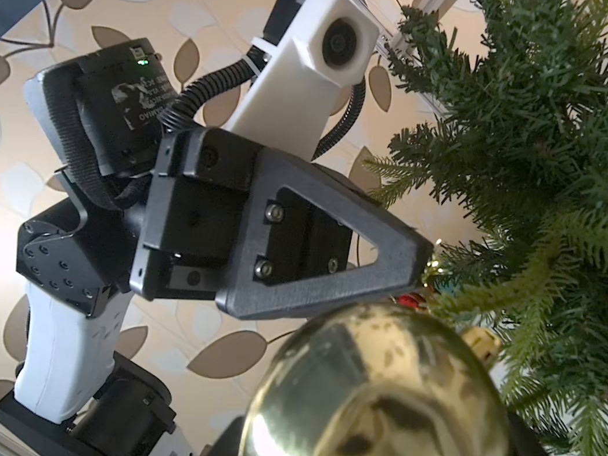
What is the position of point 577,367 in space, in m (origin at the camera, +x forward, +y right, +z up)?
(0.174, 0.134, -0.064)

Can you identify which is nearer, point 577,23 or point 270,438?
point 270,438

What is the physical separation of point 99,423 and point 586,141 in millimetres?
464

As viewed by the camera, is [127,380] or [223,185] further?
[127,380]

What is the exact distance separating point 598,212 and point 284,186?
0.139m

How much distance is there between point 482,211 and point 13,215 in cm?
84.4

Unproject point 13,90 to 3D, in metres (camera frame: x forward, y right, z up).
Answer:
(0.790, -0.514, 0.232)

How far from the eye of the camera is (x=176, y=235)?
0.182 meters

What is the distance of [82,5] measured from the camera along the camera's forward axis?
0.803m

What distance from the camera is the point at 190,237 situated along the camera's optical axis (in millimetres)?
184

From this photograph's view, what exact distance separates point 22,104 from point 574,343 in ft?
3.029

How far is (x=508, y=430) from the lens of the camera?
0.083 meters

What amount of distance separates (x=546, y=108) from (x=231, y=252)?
0.545 ft

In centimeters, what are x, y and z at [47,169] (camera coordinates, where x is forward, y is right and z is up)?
(80.2, -46.4, 10.3)

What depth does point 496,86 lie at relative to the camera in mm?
175

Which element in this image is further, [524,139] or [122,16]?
[122,16]

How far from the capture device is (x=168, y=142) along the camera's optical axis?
17.8 cm

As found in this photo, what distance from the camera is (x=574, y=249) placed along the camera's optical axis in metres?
0.168

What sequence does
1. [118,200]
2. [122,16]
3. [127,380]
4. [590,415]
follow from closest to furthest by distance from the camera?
[590,415]
[118,200]
[127,380]
[122,16]

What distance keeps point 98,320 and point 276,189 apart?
220 mm

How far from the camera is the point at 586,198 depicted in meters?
0.162

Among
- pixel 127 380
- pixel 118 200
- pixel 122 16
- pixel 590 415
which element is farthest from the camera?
pixel 122 16

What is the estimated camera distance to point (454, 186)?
216 mm
